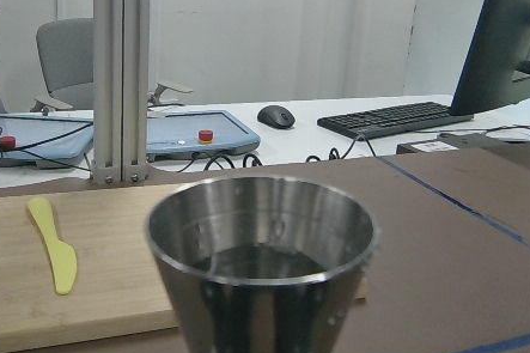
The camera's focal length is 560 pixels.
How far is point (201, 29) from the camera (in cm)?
273.5
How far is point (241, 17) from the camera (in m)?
2.793
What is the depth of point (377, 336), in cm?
44.2
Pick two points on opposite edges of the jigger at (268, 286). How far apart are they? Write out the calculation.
Actual size ≈ 3.9 cm
Edges: (165, 286), (357, 286)
Apparent size = 357 − 165 = 192 px
